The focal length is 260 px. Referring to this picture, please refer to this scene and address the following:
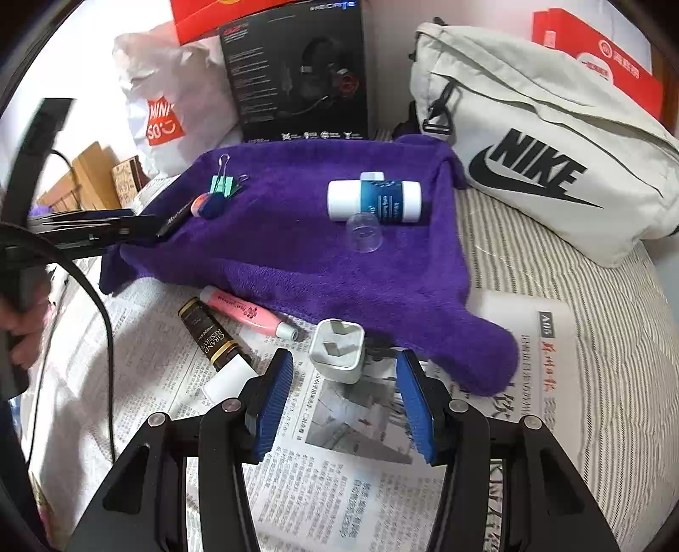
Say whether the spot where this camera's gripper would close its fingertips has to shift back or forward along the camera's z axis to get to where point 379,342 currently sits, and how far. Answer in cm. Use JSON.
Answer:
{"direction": "forward", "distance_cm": 3.2}

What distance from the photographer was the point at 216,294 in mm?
179

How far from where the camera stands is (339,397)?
0.142m

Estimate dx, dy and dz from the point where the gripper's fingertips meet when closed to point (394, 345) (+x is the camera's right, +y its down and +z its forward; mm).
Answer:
(30, -1, 29)

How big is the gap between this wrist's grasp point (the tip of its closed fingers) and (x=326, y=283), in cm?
4.4

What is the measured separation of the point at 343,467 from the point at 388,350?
7.6 cm

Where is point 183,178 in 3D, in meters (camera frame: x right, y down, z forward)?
(-0.218, -0.149, 0.280)

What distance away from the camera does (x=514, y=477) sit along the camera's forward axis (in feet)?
0.163

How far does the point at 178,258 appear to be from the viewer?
0.175 metres

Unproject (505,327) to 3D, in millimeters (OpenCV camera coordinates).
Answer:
(109, 26, 152)

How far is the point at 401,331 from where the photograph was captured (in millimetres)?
146

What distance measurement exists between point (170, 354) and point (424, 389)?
0.182 m

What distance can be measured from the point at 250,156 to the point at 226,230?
137 millimetres

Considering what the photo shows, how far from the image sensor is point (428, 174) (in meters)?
0.239

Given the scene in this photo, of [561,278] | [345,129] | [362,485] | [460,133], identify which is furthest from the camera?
[345,129]

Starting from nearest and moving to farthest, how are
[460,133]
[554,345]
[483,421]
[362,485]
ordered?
1. [483,421]
2. [362,485]
3. [554,345]
4. [460,133]

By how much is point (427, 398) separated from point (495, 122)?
24.2cm

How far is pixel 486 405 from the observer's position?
0.127 m

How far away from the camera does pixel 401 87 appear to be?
32.1cm

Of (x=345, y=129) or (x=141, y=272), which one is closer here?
(x=141, y=272)

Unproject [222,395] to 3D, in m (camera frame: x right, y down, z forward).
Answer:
(-0.065, 0.056, 0.120)

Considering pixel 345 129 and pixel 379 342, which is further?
pixel 345 129

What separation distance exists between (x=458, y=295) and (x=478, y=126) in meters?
0.183

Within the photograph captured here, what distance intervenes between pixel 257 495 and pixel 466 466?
11.9 cm

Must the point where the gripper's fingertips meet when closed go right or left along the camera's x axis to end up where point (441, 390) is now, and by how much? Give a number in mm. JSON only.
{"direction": "right", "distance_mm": 34}

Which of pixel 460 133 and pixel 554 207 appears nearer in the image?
pixel 554 207

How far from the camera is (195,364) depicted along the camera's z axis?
6.26 inches
